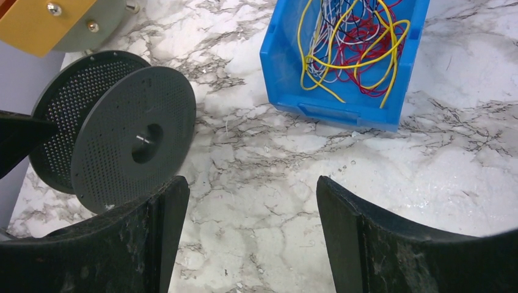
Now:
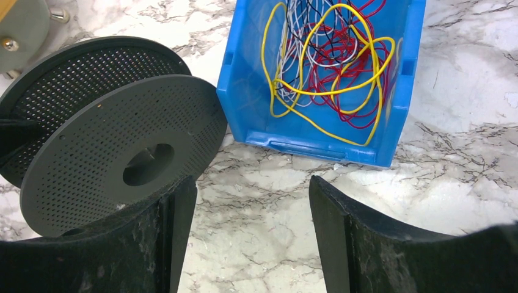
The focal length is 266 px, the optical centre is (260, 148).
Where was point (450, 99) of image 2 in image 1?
[461, 80]
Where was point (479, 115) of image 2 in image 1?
[486, 93]
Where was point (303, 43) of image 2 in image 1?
[333, 28]
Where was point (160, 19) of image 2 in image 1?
[214, 10]
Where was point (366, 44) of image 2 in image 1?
[387, 28]
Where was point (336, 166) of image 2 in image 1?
[354, 133]
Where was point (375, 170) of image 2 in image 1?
[389, 137]
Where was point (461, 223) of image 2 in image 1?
[463, 186]
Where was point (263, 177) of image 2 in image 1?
[289, 141]
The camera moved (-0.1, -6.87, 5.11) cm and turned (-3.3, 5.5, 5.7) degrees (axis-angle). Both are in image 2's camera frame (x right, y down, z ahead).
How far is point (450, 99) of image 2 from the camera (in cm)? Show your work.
In image 1: (461, 80)
Lens distortion: small
Corrected for the turn = (461, 80) rotated by (3.3, -5.5, -5.7) degrees = (419, 51)
Shift in y = 51 − 99 = -48 px
Pixels from centre = 51 − 148 = -97 px
Depth = (focal length × move down − pixels from centre × move ahead) / shift = (266 × (-6.87) − (-97) × 5.11) / (-48) = (-1827.42 − (-495.67)) / (-48) = -1331.75 / (-48) = 27.7 cm
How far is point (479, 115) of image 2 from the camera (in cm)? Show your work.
In image 1: (486, 93)
Lens distortion: small
Corrected for the turn = (486, 93) rotated by (3.3, -5.5, -5.7) degrees = (442, 62)
Shift in y = 62 − 115 = -53 px
Pixels from centre = 62 − 148 = -86 px
Depth = (focal length × move down − pixels from centre × move ahead) / shift = (266 × (-6.87) − (-86) × 5.11) / (-53) = (-1827.42 − (-439.46)) / (-53) = -1387.96 / (-53) = 26.2 cm
